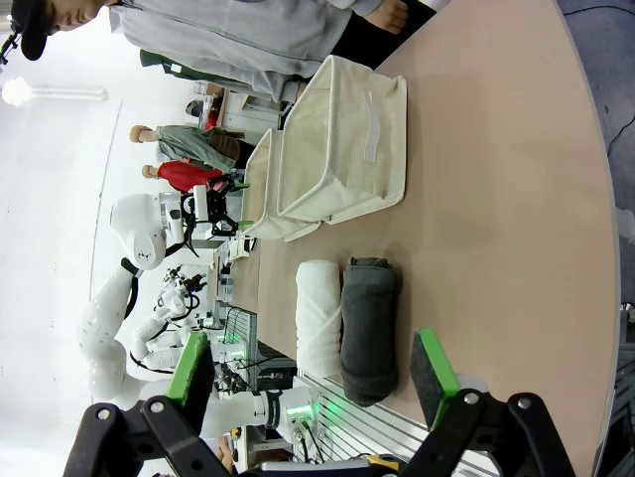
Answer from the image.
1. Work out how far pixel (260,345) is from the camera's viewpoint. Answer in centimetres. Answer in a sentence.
Pixel (260,345) has a depth from the camera of 216.1 centimetres.
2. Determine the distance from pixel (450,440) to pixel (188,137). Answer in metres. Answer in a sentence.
Pixel (450,440) and pixel (188,137) are 2.857 metres apart.
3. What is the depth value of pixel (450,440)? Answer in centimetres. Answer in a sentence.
The z-distance from the camera to pixel (450,440) is 8.5 centimetres.
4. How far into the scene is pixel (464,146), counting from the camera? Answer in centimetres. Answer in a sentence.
Pixel (464,146) has a depth from the camera of 41.4 centimetres.
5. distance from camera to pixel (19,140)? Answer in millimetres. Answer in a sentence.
The distance between the lens and pixel (19,140) is 4232 millimetres.
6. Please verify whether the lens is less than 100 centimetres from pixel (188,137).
Nope.
